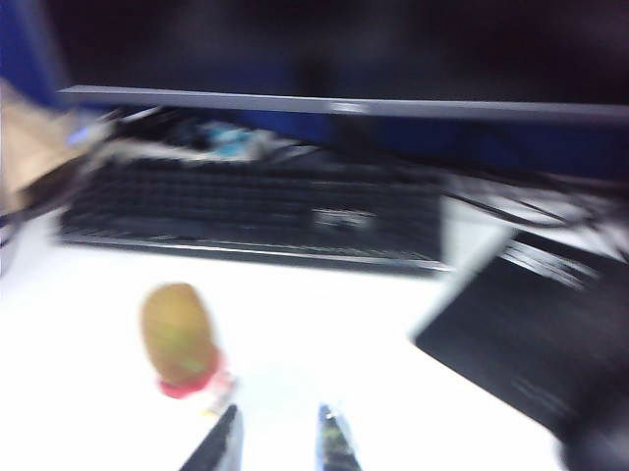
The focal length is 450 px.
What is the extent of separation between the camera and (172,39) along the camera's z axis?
0.438 m

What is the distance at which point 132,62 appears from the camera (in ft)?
1.504

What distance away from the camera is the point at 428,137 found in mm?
599

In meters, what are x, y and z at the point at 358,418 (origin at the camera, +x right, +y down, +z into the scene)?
(0.029, 0.141, 0.343)

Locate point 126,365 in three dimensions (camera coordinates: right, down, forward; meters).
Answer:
(-0.167, 0.113, 0.386)

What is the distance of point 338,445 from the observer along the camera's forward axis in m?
0.084

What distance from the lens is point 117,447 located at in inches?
13.00

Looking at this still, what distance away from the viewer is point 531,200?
1.801 ft

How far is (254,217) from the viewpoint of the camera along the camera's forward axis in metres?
0.479

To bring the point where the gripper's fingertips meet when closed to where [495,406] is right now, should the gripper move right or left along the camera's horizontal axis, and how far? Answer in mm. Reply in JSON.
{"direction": "right", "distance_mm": 144}

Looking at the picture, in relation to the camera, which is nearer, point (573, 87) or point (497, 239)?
point (573, 87)

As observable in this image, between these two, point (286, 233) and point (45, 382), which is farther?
point (286, 233)

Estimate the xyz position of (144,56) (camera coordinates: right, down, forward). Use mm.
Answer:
(-176, -179, 453)

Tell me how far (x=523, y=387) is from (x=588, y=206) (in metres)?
0.284

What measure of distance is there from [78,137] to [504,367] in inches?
23.64

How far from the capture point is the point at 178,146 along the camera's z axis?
2.021 ft

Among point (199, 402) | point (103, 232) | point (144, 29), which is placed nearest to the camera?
point (199, 402)

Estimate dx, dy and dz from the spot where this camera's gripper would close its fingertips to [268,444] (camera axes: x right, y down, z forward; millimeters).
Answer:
(-29, 118, 233)

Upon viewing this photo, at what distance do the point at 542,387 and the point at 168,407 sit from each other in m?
0.296

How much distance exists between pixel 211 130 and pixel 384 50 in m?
0.309

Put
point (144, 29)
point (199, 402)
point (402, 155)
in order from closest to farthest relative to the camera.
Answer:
1. point (199, 402)
2. point (144, 29)
3. point (402, 155)

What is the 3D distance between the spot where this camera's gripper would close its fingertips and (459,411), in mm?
292

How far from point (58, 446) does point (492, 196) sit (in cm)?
51.0

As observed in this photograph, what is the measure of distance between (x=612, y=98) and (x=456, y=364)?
28.1 centimetres

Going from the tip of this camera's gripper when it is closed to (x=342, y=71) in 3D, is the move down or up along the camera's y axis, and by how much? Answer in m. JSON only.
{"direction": "up", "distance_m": 0.195}

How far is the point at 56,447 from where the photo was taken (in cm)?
33.1

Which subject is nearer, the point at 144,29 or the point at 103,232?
the point at 144,29
